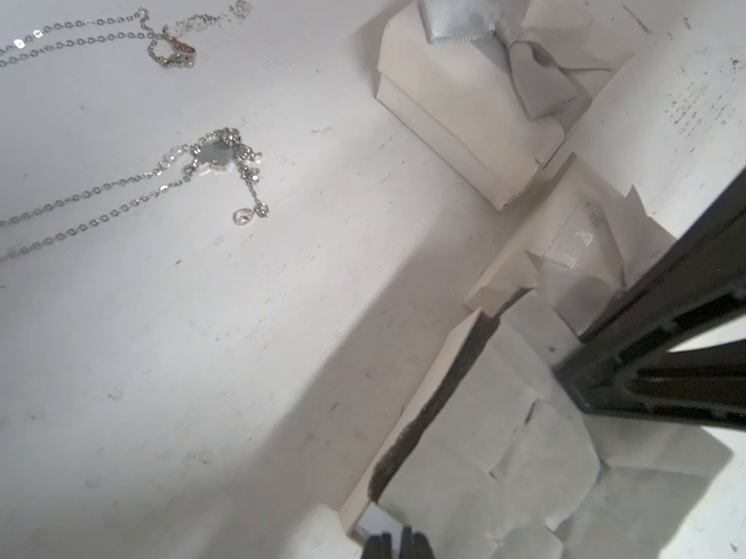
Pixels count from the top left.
<question>In photo terms, if a rope tied to the grey bow at <541, 81> is pulled rightwards, does the grey bow at <541, 81> move away from the centre or toward the centre? Return JSON.</question>
<answer>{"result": "away from the centre"}</answer>
<question>Which side of the frame should the arm head for if it wants to avoid the grey bow at <541, 81>: right or left? Return JSON.</question>
<answer>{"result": "left"}</answer>
